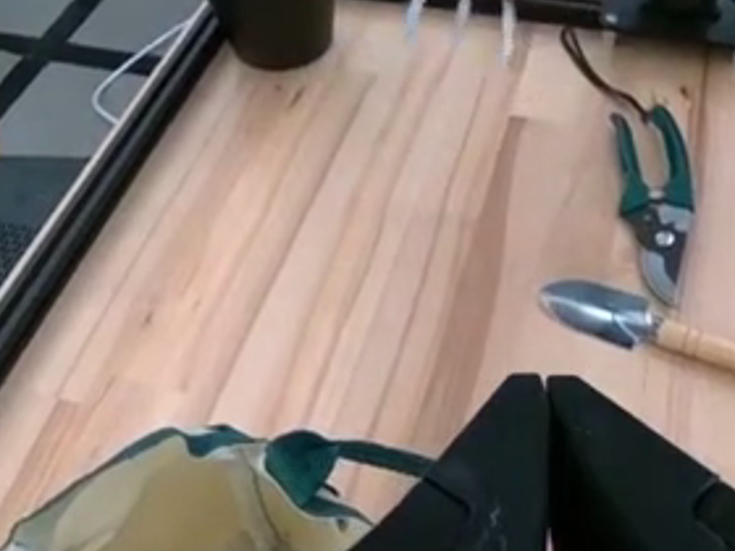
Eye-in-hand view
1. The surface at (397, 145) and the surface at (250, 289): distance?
~15.9 cm
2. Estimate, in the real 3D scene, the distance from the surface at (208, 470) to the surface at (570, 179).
~35.6 cm
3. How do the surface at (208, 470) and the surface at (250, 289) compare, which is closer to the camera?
the surface at (208, 470)
